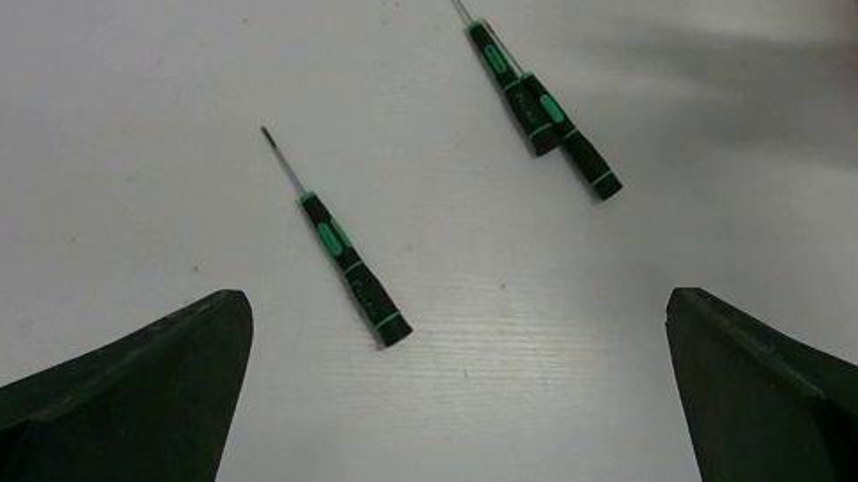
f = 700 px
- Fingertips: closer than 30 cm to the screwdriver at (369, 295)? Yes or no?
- yes
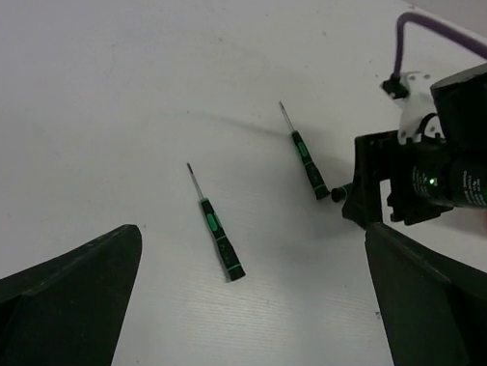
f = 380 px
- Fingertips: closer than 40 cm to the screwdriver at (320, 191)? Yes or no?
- yes
